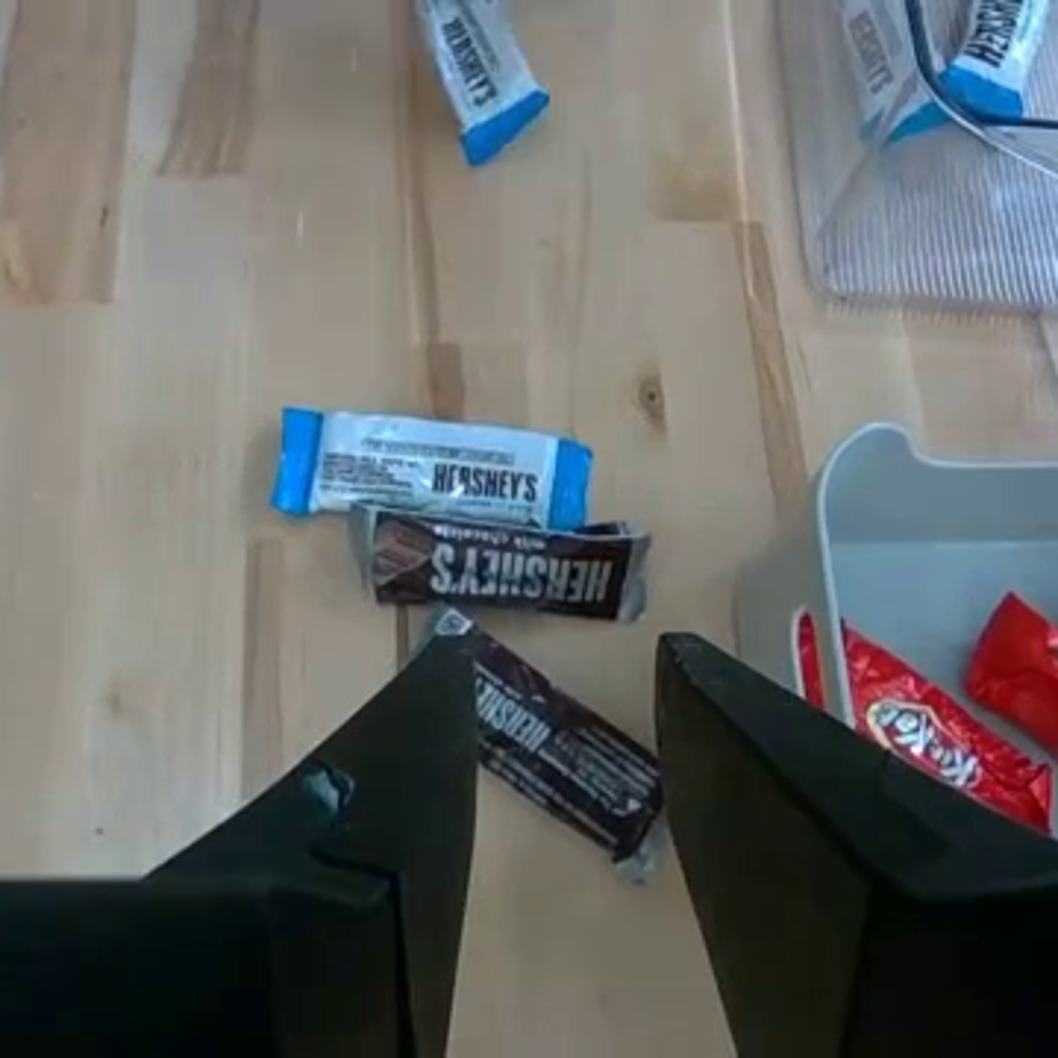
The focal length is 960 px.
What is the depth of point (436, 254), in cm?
32.0
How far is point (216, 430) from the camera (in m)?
0.293
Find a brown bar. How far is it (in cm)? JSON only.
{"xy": [433, 559], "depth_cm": 27.2}
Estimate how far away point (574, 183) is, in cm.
33.4
